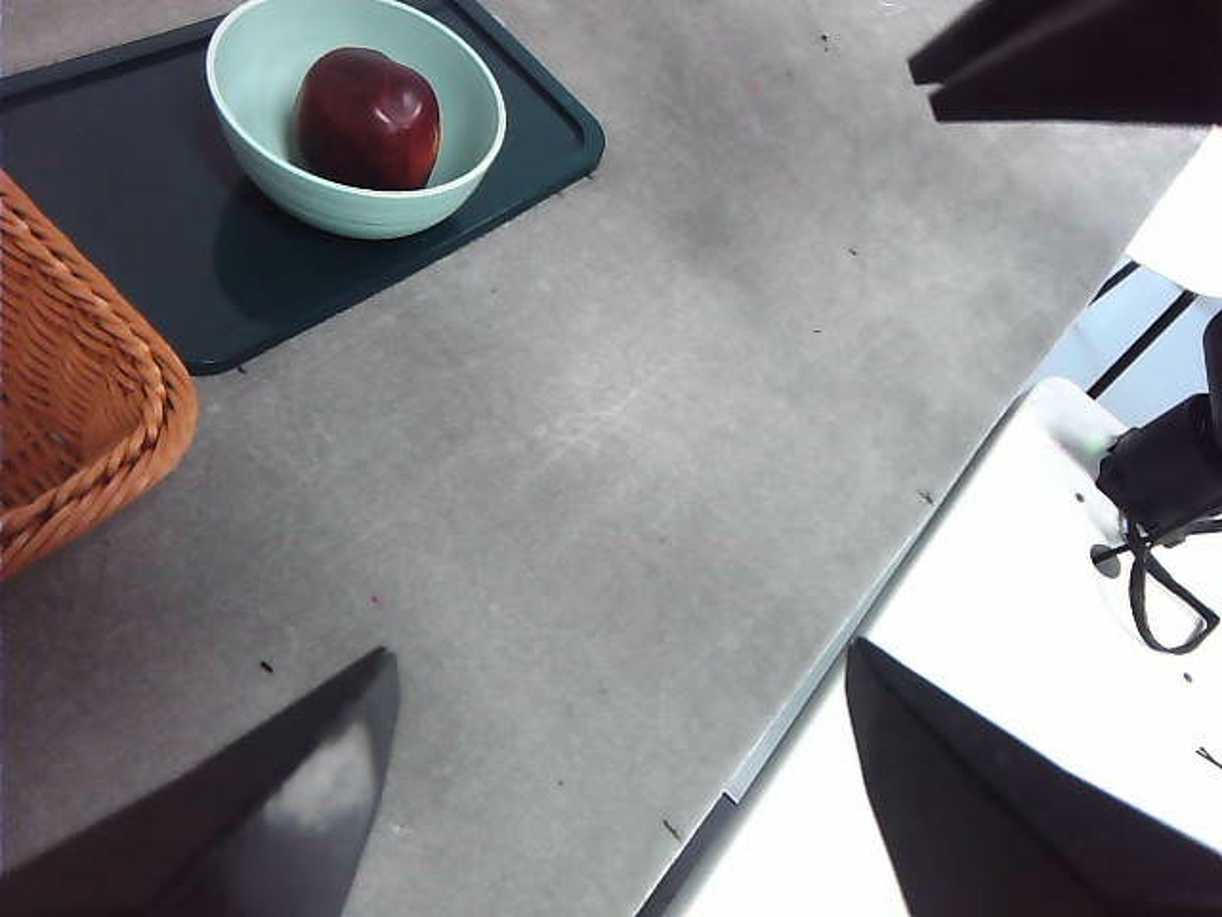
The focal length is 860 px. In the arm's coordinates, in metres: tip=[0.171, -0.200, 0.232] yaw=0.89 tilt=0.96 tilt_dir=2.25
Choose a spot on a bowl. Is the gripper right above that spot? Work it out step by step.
Bowl: at (264, 46)
Spot straight below the gripper: (445, 875)
Error right in the picture: about -0.121 m
Error up in the picture: about 0.313 m
Picture right, in the arm's axes = (cos(yaw), sin(yaw)) = (cos(0.89), sin(0.89)) = (0.629, 0.777)
Picture up, in the arm's axes = (-sin(yaw), cos(yaw)) = (-0.777, 0.629)
Move = error right * picture right + error up * picture up = -0.121 * (0.629, 0.777) + 0.313 * (-0.777, 0.629) = (-0.319, 0.103) m
Target = tip + move = (0.171, -0.200) + (-0.319, 0.103) = (-0.148, -0.097) m
Length of the move = sqrt((-0.319)^2 + 0.103^2) = 0.335 m
Lined up (within 0.02 m)? 0.335 >= 0.02, so no
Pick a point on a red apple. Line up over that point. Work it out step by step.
Red apple: at (367, 119)
Spot straight below the gripper: (445, 875)
Error right in the picture: about -0.071 m
Error up in the picture: about 0.274 m
Picture right, in the arm's axes = (cos(yaw), sin(yaw)) = (cos(0.89), sin(0.89)) = (0.629, 0.777)
Picture up, in the arm's axes = (-sin(yaw), cos(yaw)) = (-0.777, 0.629)
Move = error right * picture right + error up * picture up = -0.071 * (0.629, 0.777) + 0.274 * (-0.777, 0.629) = (-0.258, 0.117) m
Target = tip + move = (0.171, -0.200) + (-0.258, 0.117) = (-0.087, -0.083) m
Length of the move = sqrt((-0.258)^2 + 0.117^2) = 0.283 m
Lined up before moving (within 0.02 m)? 0.283 >= 0.02, so no
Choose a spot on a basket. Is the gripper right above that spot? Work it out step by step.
Basket: at (100, 409)
Spot straight below the gripper: (445, 875)
Error right in the picture: about -0.134 m
Error up in the picture: about 0.129 m
Picture right, in the arm's axes = (cos(yaw), sin(yaw)) = (cos(0.89), sin(0.89)) = (0.629, 0.777)
Picture up, in the arm's axes = (-sin(yaw), cos(yaw)) = (-0.777, 0.629)
Move = error right * picture right + error up * picture up = -0.134 * (0.629, 0.777) + 0.129 * (-0.777, 0.629) = (-0.185, -0.023) m
Target = tip + move = (0.171, -0.200) + (-0.185, -0.023) = (-0.014, -0.223) m
Length of the move = sqrt((-0.185)^2 + (-0.023)^2) = 0.186 m
Lined up (within 0.02 m)? 0.186 >= 0.02, so no
